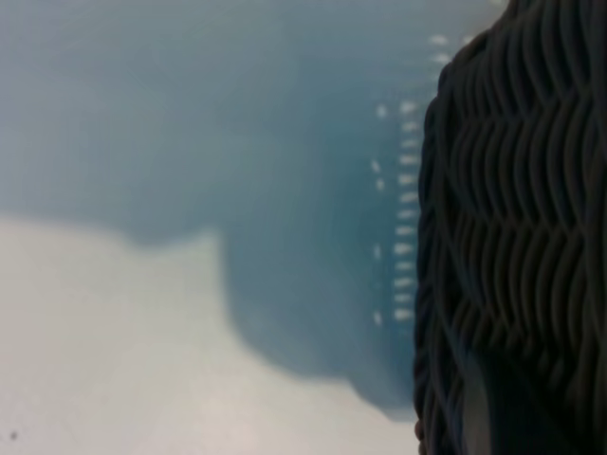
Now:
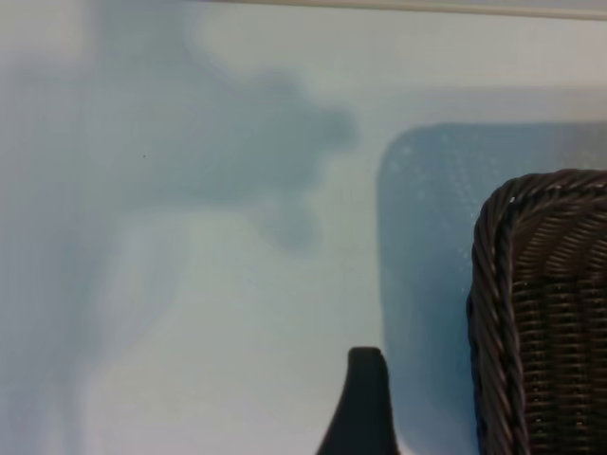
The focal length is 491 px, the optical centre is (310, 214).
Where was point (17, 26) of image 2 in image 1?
out of view
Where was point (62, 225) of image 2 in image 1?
out of view
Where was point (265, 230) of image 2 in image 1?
out of view
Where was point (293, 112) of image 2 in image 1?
out of view
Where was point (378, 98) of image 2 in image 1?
out of view
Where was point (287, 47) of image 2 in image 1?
out of view
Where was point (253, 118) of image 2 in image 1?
out of view
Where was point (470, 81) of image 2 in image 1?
out of view
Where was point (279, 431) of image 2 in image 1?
[10, 364]
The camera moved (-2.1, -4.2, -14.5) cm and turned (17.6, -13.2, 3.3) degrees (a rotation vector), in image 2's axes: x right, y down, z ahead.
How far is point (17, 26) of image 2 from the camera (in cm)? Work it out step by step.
In image 1: out of view, so can't triangulate
Depth ≈ 28.0 cm
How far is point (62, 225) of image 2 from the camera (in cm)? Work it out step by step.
In image 1: out of view, so can't triangulate
Depth ≈ 25.8 cm
